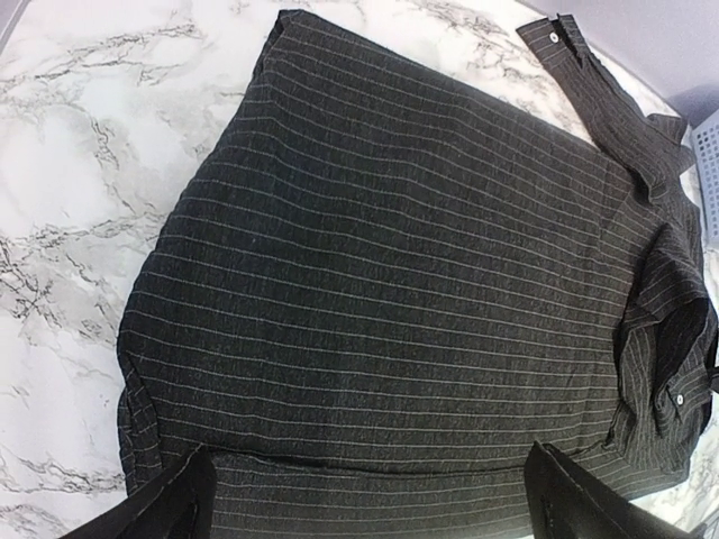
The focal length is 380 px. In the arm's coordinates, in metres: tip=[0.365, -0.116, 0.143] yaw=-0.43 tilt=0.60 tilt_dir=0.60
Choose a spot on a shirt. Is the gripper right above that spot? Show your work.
Shirt: at (402, 285)
Where the gripper would land: (298, 384)
Offset right in the picture ≈ 0.068 m
Offset up in the picture ≈ 0.059 m
Picture right, in the arm's axes = (cos(yaw), sin(yaw)) = (cos(-0.43), sin(-0.43)) = (0.909, -0.417)
Picture up, in the arm's axes = (-sin(yaw), cos(yaw)) = (0.417, 0.909)
Move = offset right × picture right + offset up × picture up = 0.068 × (0.909, -0.417) + 0.059 × (0.417, 0.909) = (0.086, 0.025) m
Target = tip + move = (0.365, -0.116) + (0.086, 0.025) = (0.451, -0.091) m
Length of the move = √(0.086² + 0.025²) = 0.090 m
Lined up (within 0.02 m)? 0.090 ≥ 0.02, so no
